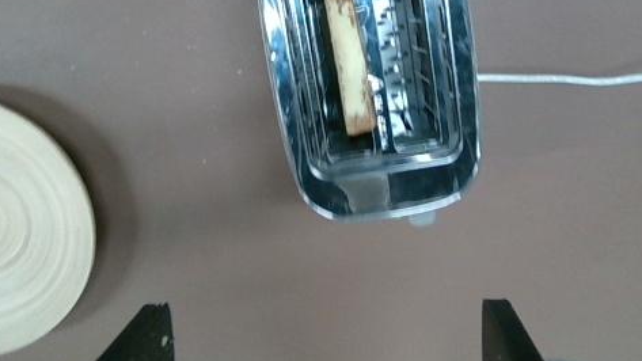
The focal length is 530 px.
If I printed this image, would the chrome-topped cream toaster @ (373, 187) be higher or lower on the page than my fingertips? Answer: higher
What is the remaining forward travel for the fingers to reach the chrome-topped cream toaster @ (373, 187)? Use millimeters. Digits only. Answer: 245
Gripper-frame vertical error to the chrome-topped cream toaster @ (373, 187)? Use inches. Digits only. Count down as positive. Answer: 0.9
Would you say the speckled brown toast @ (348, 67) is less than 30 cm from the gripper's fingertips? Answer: yes
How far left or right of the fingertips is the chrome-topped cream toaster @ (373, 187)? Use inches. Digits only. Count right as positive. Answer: 0.9
